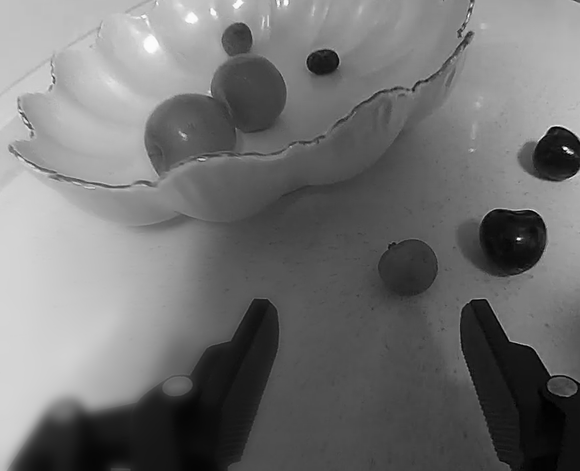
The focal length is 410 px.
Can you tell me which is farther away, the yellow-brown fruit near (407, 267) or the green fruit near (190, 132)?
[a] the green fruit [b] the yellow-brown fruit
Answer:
a
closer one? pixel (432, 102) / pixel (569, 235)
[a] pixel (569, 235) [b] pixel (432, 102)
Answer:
a
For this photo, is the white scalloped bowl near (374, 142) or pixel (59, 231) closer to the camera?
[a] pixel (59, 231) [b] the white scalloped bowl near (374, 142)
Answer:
b
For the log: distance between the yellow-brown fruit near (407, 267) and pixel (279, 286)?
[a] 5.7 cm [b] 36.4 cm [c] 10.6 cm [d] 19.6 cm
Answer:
a
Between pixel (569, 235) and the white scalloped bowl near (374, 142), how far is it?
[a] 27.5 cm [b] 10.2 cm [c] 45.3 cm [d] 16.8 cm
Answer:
b
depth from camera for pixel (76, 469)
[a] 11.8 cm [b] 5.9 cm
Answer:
b
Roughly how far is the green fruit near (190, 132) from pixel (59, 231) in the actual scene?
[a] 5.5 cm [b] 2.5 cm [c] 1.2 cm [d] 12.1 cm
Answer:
d
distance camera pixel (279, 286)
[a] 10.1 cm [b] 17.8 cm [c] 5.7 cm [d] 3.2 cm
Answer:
b
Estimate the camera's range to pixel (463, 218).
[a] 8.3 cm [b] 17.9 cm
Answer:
b
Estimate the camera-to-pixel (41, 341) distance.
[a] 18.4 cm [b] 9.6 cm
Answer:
a
